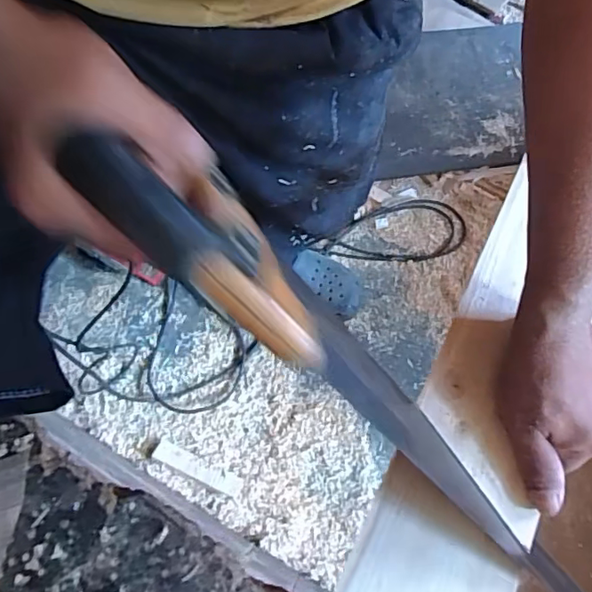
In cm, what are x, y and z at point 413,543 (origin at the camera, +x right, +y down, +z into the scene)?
(7.5, 15.0, 33.6)

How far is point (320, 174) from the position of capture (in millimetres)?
556

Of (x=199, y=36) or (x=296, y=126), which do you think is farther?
(x=296, y=126)

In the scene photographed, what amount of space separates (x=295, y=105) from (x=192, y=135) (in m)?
0.23

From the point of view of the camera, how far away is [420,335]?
3.790 feet

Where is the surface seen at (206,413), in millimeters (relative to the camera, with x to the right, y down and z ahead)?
(-172, 231, 1138)

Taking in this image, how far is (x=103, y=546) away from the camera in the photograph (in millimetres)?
361

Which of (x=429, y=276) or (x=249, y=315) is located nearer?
(x=249, y=315)

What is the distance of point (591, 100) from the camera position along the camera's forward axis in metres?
0.24

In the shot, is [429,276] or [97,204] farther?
[429,276]

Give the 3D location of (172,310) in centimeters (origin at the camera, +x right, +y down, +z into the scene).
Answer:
(-26.5, 2.3, 122.4)

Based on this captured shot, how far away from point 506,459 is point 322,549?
768mm

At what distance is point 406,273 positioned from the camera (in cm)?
121.0

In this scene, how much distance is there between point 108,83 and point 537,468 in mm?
320

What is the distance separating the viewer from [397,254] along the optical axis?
4.031 feet

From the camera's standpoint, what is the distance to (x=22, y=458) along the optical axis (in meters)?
0.38

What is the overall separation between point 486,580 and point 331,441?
781 millimetres

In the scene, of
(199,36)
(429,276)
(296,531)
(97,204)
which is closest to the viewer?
(97,204)

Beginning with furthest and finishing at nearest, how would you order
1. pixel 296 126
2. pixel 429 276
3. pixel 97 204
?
pixel 429 276
pixel 296 126
pixel 97 204

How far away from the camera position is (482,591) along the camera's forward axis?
32.4 centimetres

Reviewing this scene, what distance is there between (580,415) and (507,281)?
0.375 feet

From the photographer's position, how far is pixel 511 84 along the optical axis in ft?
4.40

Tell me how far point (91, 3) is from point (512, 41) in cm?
145.3
